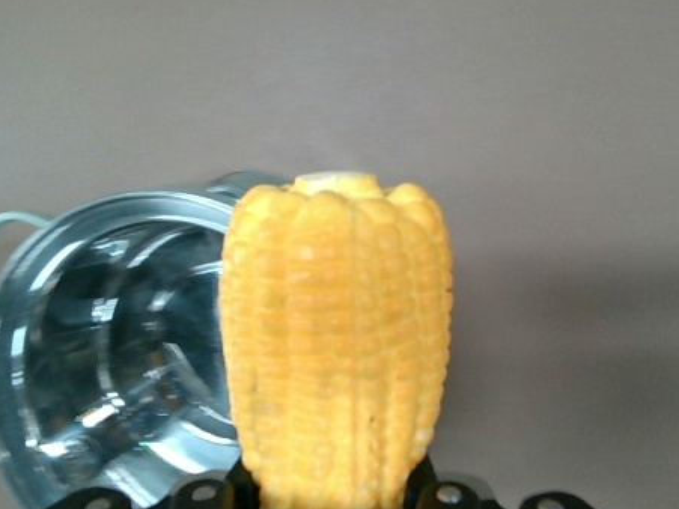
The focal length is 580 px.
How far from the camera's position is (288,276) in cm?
11.7

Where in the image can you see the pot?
[109,356]

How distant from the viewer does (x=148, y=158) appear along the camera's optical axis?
1.528 feet

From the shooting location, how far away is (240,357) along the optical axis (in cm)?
12.3

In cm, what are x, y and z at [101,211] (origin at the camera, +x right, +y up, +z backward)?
(-12.9, 2.4, -32.6)

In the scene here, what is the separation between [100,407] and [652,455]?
38.4cm

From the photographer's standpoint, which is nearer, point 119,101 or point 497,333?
point 497,333

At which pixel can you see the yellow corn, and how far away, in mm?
(339, 326), 117 mm

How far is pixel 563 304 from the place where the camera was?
40.4 centimetres

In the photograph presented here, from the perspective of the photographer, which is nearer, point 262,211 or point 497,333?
point 262,211

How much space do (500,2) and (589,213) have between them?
15.8 centimetres

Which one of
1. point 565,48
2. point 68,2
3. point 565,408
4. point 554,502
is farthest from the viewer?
point 68,2

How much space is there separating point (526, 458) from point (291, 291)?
0.37 meters

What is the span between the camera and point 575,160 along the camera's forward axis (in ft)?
1.28

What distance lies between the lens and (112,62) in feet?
1.52

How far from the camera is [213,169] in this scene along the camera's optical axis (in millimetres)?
454

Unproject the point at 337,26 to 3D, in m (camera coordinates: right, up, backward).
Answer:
(-0.001, 0.165, -0.417)

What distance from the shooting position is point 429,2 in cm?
39.9

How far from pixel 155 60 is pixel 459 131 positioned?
0.24 meters
